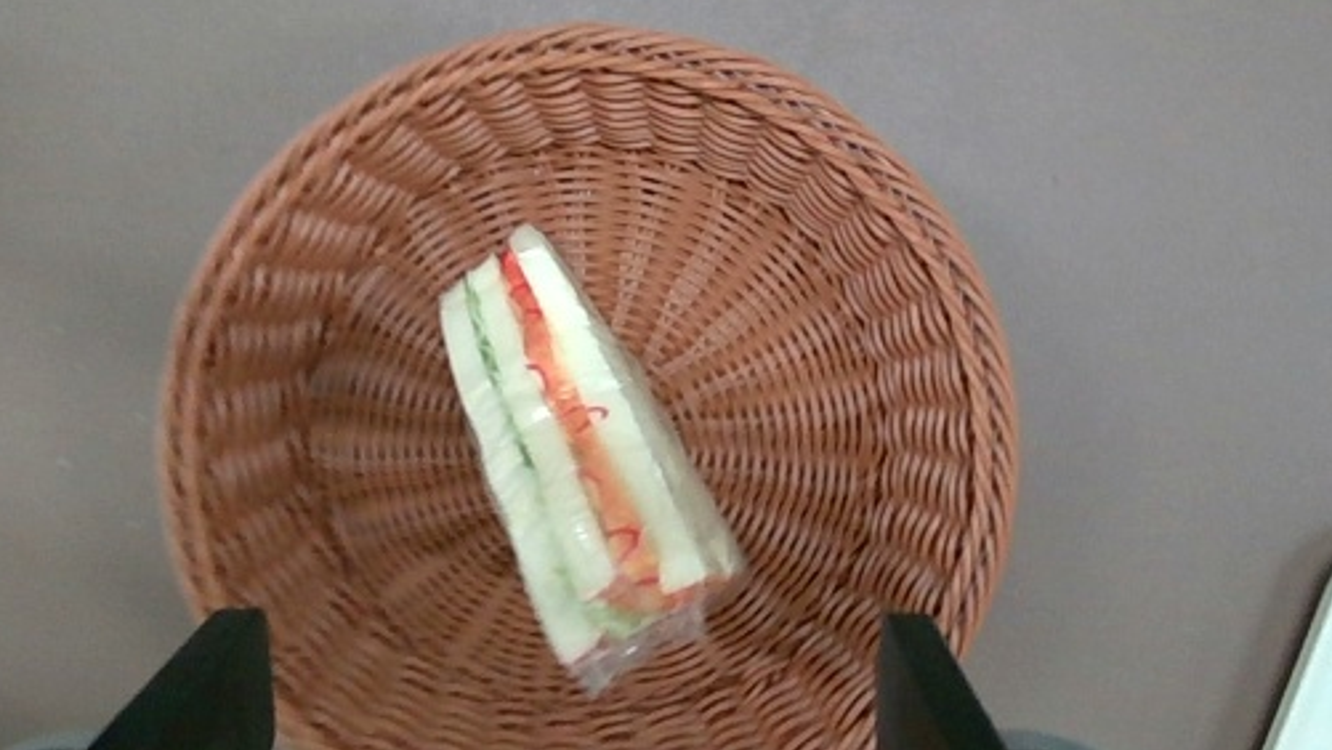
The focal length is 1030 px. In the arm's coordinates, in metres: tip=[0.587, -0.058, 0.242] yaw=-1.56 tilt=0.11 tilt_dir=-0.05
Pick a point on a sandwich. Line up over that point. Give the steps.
Sandwich: at (580, 448)
Where the gripper would land: (611, 454)
Offset right in the picture ≈ -0.009 m
Offset up in the picture ≈ 0.001 m
Picture right, in the arm's axes = (cos(yaw), sin(yaw)) = (cos(-1.56), sin(-1.56)) = (0.011, -1.000)
Picture up, in the arm's axes = (-sin(yaw), cos(yaw)) = (1.000, 0.011)
Move = offset right × picture right + offset up × picture up = -0.009 × (0.011, -1.000) + 0.001 × (1.000, 0.011) = (0.001, 0.009) m
Target = tip + move = (0.587, -0.058) + (0.001, 0.009) = (0.588, -0.049) m
Distance to move = √(0.001² + 0.009²) = 0.009 m
Lined up before moving (within 0.02 m)? 0.009 < 0.02, so yes
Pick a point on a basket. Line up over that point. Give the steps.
Basket: at (865, 288)
Where the gripper would land: (611, 454)
Offset right in the picture ≈ 0.090 m
Offset up in the picture ≈ 0.044 m
Picture right, in the arm's axes = (cos(yaw), sin(yaw)) = (cos(-1.56), sin(-1.56)) = (0.011, -1.000)
Picture up, in the arm's axes = (-sin(yaw), cos(yaw)) = (1.000, 0.011)
Move = offset right × picture right + offset up × picture up = 0.090 × (0.011, -1.000) + 0.044 × (1.000, 0.011) = (0.045, -0.090) m
Target = tip + move = (0.587, -0.058) + (0.045, -0.090) = (0.632, -0.148) m
Distance to move = √(0.045² + (-0.090)²) = 0.101 m
Lined up before moving (within 0.02 m)? 0.101 ≥ 0.02, so no
